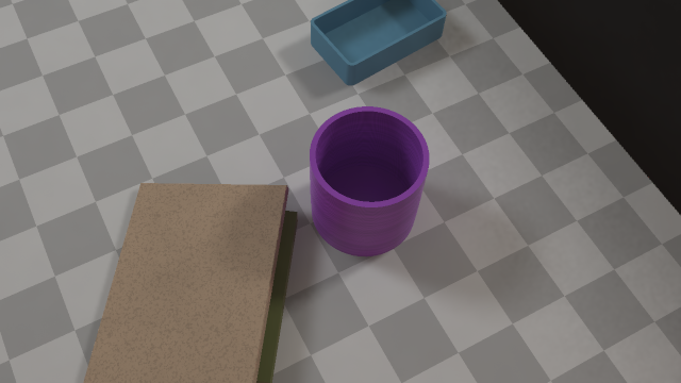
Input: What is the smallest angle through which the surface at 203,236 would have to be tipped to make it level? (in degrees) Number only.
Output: 10
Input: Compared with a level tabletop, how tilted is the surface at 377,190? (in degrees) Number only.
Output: 0
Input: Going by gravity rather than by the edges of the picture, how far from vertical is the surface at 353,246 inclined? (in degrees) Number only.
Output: 1
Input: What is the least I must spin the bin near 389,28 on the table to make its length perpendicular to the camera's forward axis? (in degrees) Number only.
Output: 35
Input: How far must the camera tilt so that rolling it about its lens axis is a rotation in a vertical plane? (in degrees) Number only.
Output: 60
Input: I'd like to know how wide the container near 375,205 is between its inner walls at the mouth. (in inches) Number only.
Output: 3
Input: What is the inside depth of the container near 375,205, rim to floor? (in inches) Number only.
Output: 3
